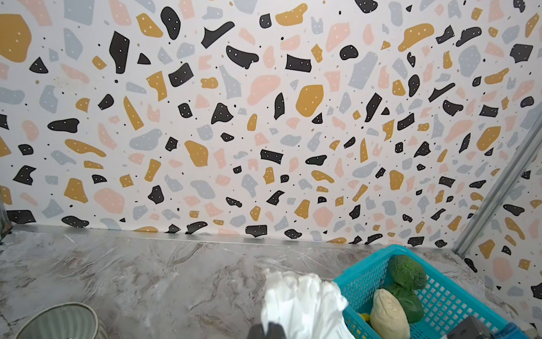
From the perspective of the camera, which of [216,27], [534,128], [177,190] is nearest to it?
[216,27]

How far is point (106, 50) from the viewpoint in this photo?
46.5 centimetres

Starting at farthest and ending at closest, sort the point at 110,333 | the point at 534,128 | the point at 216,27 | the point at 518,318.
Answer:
the point at 534,128, the point at 518,318, the point at 216,27, the point at 110,333

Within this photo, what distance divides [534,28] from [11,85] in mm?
1010

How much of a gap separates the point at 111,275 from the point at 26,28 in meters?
0.39

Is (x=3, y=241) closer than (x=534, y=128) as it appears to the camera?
Yes

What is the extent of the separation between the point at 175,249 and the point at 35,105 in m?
0.34

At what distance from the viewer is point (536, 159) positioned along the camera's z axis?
732 mm

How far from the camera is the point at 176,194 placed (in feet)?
1.99

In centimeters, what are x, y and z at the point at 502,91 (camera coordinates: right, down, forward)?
(54.7, -17.0, 66.4)

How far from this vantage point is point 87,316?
353mm

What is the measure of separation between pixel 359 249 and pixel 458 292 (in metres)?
0.25

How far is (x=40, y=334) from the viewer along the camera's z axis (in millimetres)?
335

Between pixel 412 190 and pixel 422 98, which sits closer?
pixel 422 98

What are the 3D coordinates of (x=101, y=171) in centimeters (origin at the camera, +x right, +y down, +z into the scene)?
(-33.7, 0.5, 54.9)

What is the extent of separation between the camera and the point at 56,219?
57.3 centimetres

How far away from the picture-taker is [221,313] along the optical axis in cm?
47.8

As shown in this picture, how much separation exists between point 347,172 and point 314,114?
6.81 inches

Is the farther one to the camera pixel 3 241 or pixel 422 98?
pixel 422 98

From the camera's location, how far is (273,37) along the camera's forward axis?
51.3 cm

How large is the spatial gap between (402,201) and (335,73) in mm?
398

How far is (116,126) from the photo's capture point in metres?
0.52

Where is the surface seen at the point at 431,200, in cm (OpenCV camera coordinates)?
(45.5, 8.4, 77.6)
